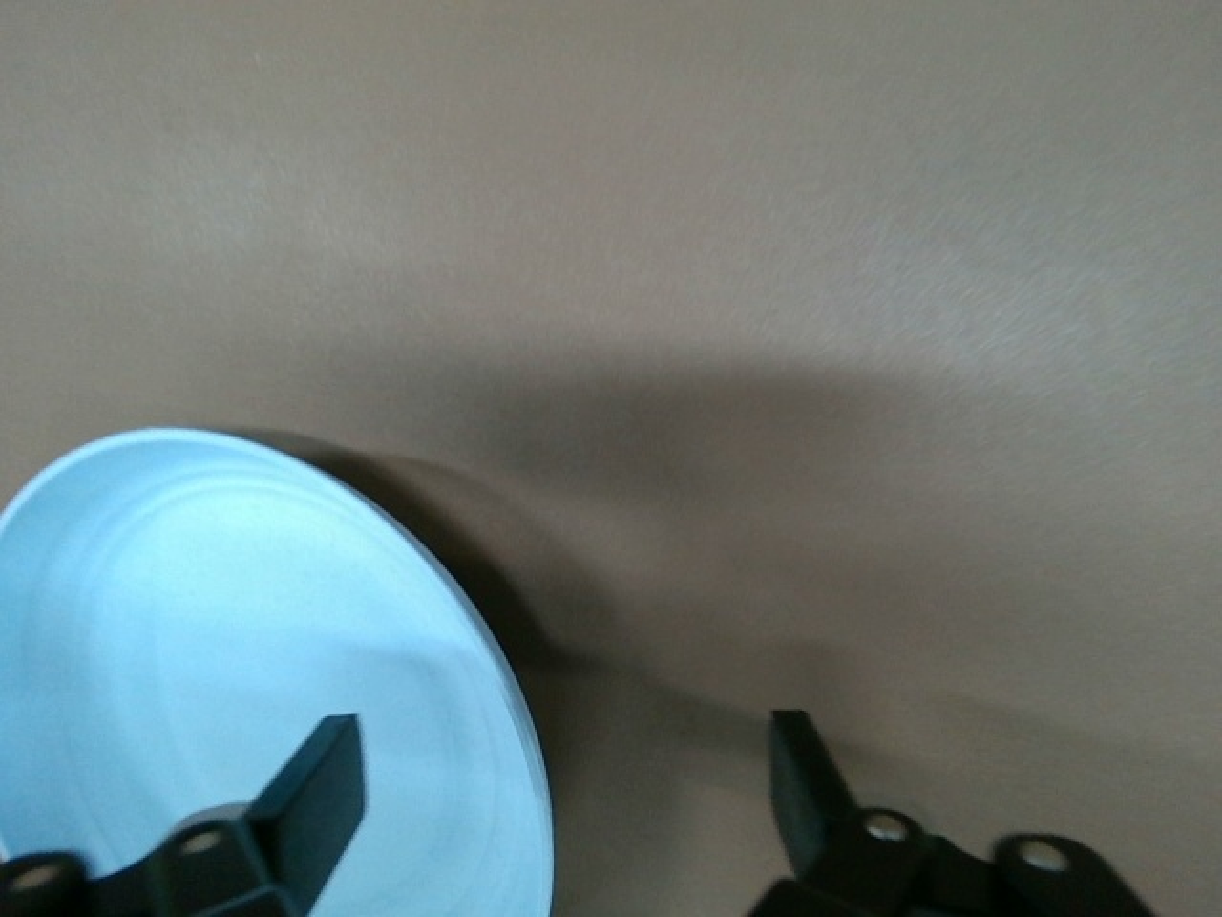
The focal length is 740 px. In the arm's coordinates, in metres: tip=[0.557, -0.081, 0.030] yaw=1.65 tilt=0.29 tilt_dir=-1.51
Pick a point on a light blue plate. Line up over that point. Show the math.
Light blue plate: at (205, 597)
Spot straight below the gripper: (614, 667)
Offset right in the image ≈ -0.133 m
Offset up in the image ≈ 0.011 m
Image right, in the arm's axes = (cos(yaw), sin(yaw)) = (cos(1.65), sin(1.65)) = (-0.079, 0.997)
Image up, in the arm's axes = (-sin(yaw), cos(yaw)) = (-0.997, -0.079)
Move = offset right × image right + offset up × image up = -0.133 × (-0.079, 0.997) + 0.011 × (-0.997, -0.079) = (0.000, -0.133) m
Goal = tip + move = (0.557, -0.081) + (0.000, -0.133) = (0.557, -0.214) m
Distance to move = √(0.000² + (-0.133)²) = 0.133 m
Lined up to begin with (within 0.02 m)? 0.133 ≥ 0.02, so no
